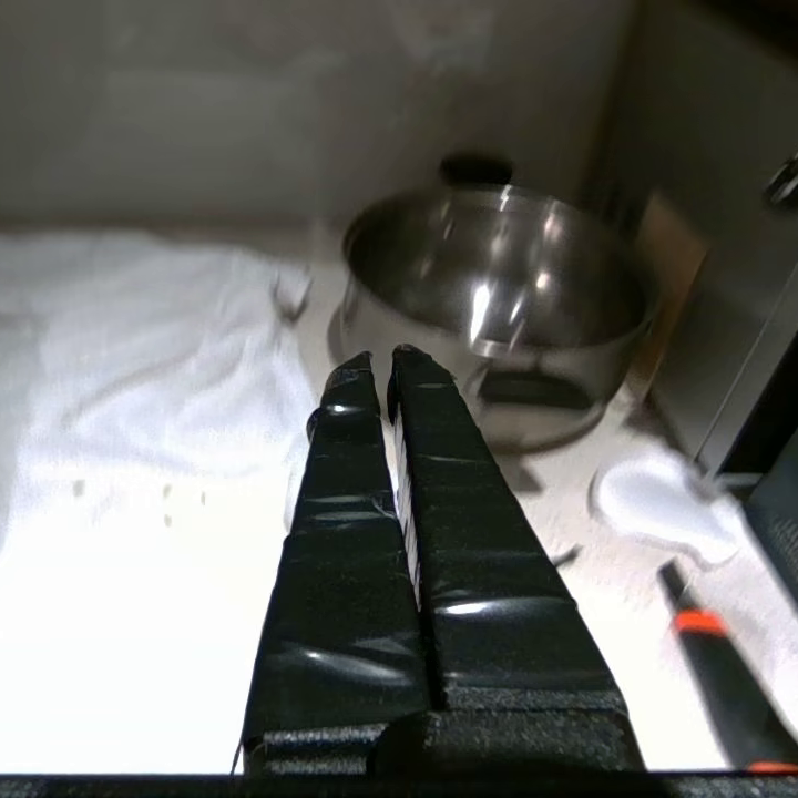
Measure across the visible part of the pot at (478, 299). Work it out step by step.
Actual size ≈ 24.6 cm
Edge pixels: (348, 231), (624, 376)
Apparent size = sqrt((624 - 348)^2 + (376 - 231)^2) = 312 px
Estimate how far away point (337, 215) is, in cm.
77.3
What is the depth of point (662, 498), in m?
0.552
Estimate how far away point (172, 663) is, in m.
0.422
